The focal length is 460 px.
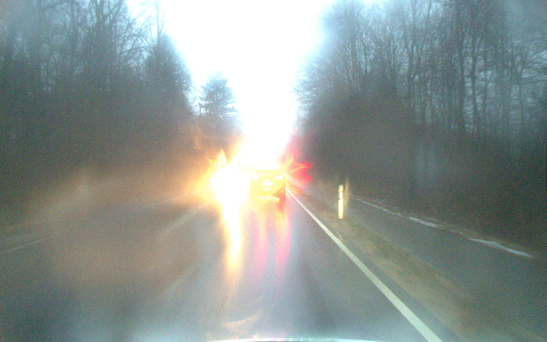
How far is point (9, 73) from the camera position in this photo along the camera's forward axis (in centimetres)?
2960

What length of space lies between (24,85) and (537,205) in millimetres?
23731

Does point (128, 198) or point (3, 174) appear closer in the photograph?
point (3, 174)

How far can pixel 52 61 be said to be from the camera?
21.1m

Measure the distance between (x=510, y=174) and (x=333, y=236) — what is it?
33.2 ft

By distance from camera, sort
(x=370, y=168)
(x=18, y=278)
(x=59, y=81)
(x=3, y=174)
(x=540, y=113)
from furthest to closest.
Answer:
(x=370, y=168) > (x=3, y=174) > (x=59, y=81) > (x=540, y=113) > (x=18, y=278)

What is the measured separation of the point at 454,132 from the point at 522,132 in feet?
19.9

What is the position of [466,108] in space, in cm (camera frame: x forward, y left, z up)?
(2083, -853, 258)

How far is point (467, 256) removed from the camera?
879cm

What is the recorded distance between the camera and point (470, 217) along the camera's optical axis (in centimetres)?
2050

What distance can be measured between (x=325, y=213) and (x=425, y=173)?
46.5 feet

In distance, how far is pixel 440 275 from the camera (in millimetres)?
7364

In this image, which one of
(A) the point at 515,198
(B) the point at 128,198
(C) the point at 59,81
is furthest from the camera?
(B) the point at 128,198

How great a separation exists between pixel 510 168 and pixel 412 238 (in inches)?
332

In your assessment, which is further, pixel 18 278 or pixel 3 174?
pixel 3 174

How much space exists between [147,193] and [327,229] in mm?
28893

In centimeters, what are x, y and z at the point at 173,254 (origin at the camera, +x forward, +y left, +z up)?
(847, 192, -151)

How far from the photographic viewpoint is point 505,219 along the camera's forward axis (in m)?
16.4

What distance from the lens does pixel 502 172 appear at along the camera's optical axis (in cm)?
1803

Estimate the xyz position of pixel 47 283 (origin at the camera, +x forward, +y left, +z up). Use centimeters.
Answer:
(613, 307, -146)

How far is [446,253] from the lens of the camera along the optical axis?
914cm

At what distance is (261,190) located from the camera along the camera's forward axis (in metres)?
20.9
